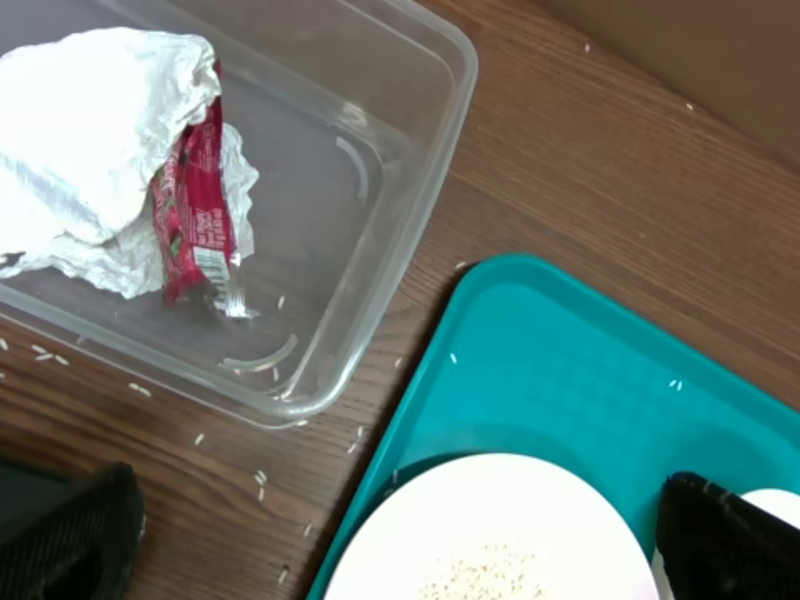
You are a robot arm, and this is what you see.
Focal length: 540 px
(1) fingers to the white plate at (497, 514) how far
Use centimeters. Answer in a sentence.
Solution: The fingertips are 22 cm from the white plate at (497, 514).
(2) Tell me the sideways offset of the teal tray at (554, 390) relative to the end effector. Use centimeters. Tell me briefly.
Solution: Roughly 9 cm to the right.
(3) What distance is the teal tray at (554, 390) from the camera at? Use centimeters. Tell me briefly.
Solution: 33 cm or so.
